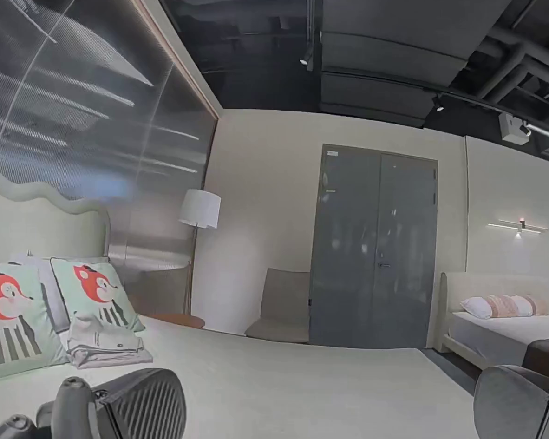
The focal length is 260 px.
Report the point-to-point distance between the point at column 230, row 94 and the point at column 469, row 227. I need it in metres.
Roughly 3.6 meters in a straight line.
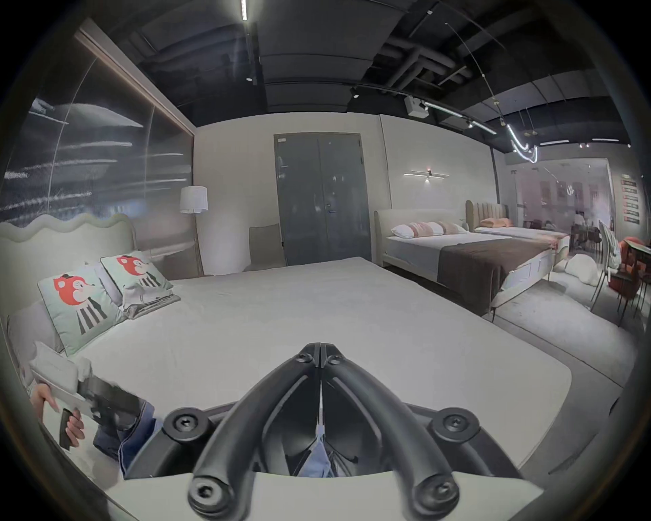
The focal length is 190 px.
Report the point-to-point distance between the point at column 476, row 235 and the point at column 248, row 248. I need it in metres.
Roughly 3.6 meters in a straight line.
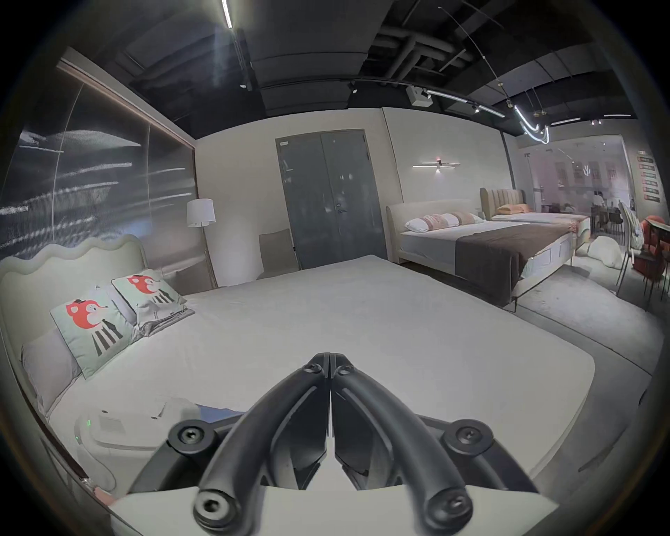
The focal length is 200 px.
Report the point-to-point distance between the point at column 284, row 246 and the point at column 310, row 377. I need it in metres.
Roughly 2.2 meters in a straight line.
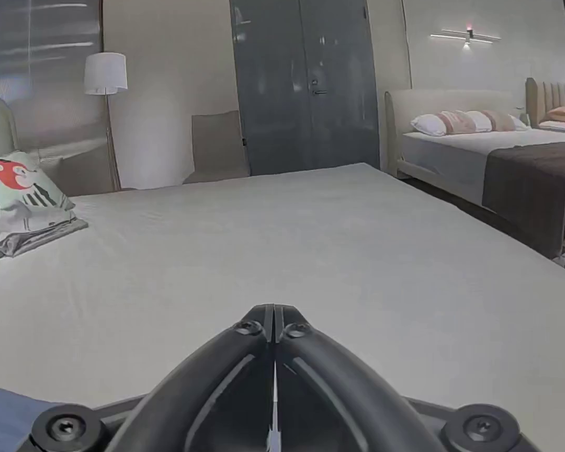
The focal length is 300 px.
Report the point-to-point distance between the point at column 27, row 146 and the point at column 380, row 31. I need it in metres.
Roughly 3.3 meters in a straight line.
